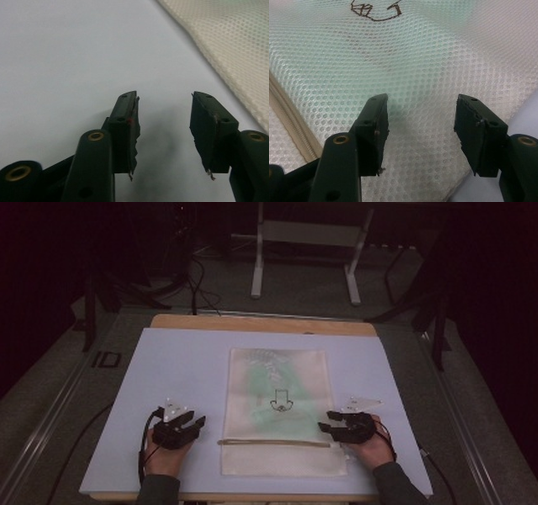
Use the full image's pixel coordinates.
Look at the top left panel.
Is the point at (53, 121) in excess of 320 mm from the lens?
No.

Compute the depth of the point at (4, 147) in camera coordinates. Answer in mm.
118 mm.

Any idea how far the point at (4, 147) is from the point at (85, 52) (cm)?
9 cm.

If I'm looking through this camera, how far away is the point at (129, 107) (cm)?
8 cm.

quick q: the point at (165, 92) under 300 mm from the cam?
Yes.

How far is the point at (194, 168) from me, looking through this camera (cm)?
11 cm.

